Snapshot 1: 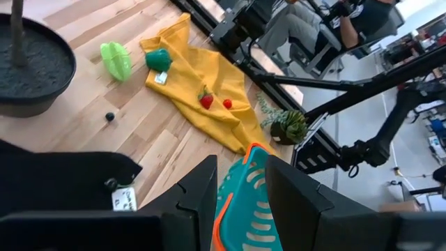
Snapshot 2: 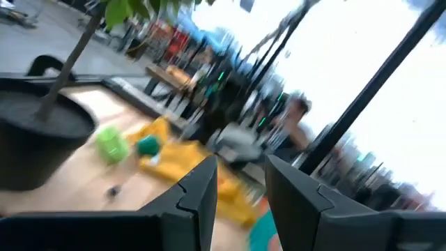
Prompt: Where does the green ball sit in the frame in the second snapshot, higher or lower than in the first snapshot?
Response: Lower

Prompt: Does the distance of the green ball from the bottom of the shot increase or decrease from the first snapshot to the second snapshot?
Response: Decrease

